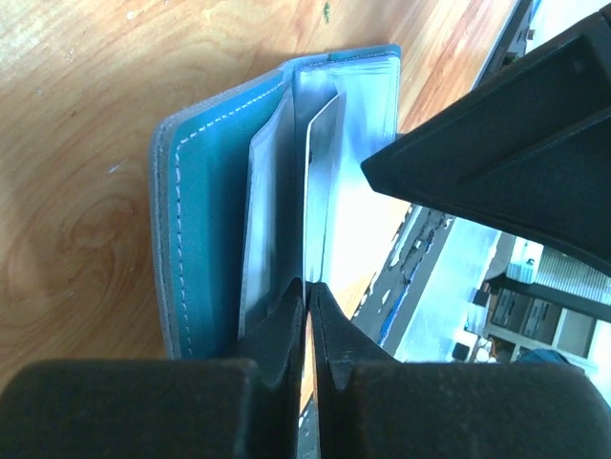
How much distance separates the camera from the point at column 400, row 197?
147 mm
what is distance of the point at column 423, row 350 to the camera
460 mm
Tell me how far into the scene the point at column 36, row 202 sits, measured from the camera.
77 mm
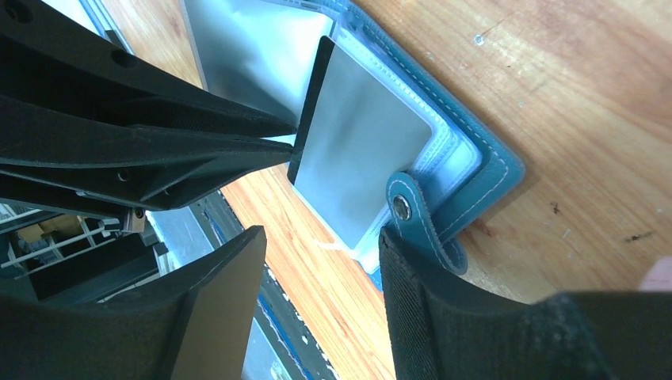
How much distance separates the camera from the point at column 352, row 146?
137 mm
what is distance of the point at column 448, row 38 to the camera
101 mm
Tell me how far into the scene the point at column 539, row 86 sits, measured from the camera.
88 mm
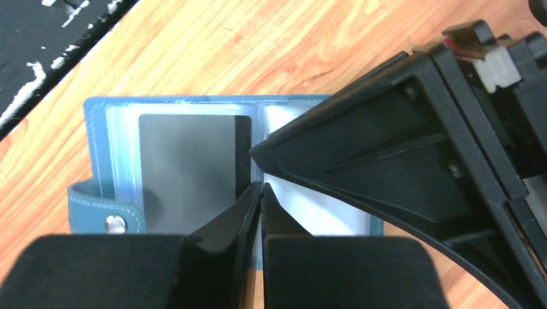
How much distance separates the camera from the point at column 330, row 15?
149 mm
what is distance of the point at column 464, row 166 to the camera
84 mm
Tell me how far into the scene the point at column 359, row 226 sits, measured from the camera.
177 mm
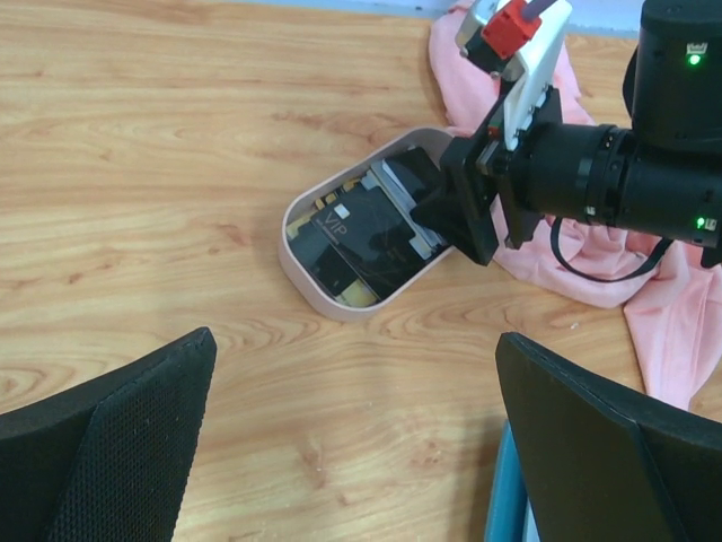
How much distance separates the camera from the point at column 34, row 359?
310 mm
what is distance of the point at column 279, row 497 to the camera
324 mm
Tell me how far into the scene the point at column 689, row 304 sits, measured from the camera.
466 mm
